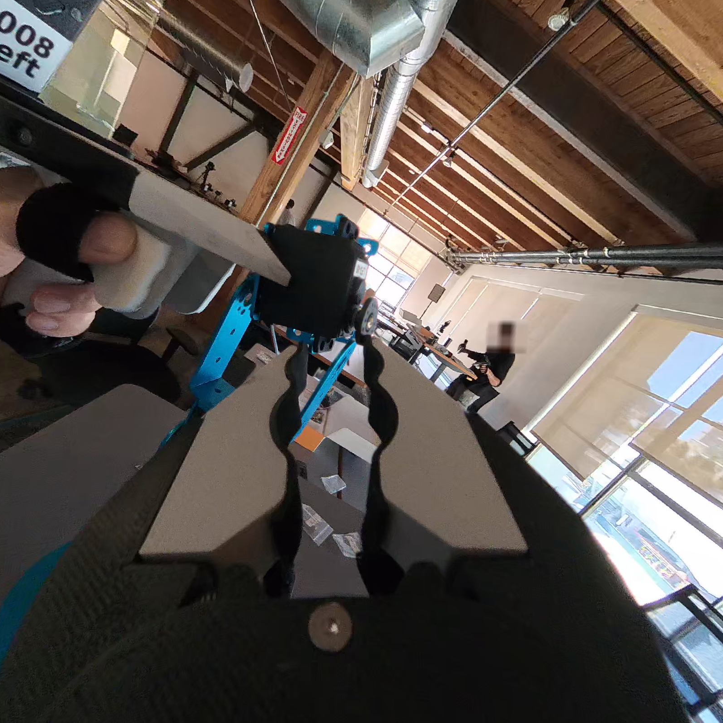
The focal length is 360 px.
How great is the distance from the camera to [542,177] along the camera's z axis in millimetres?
4099

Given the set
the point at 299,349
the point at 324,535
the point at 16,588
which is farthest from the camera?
the point at 324,535

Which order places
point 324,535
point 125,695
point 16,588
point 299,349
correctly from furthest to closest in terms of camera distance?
point 324,535 → point 16,588 → point 299,349 → point 125,695

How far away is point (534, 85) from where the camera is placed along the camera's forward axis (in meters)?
2.945

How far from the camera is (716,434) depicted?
3.407m

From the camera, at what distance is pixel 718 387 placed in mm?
3604

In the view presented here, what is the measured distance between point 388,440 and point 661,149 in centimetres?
418.2

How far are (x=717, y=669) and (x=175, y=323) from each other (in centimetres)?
406.9

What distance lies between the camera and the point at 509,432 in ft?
10.949

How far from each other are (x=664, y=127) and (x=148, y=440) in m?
4.070

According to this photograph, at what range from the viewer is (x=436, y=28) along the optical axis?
2445 mm

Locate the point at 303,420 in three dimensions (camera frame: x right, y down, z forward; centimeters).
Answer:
(-2.7, 2.7, 16.0)

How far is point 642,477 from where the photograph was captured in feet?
12.142

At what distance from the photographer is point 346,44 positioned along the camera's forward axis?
2335mm

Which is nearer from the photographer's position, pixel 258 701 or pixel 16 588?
pixel 258 701

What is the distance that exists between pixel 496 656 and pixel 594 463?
4.856 metres

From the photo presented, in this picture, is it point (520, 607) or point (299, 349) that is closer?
point (520, 607)

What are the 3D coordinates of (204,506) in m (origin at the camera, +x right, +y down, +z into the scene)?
(-0.031, 0.029, 0.068)

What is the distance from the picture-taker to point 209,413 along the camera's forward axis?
9.3cm

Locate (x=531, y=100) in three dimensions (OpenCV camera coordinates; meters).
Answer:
(1.274, -1.985, 2.973)

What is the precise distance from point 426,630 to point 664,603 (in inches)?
113.44

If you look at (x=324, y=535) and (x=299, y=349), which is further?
(x=324, y=535)
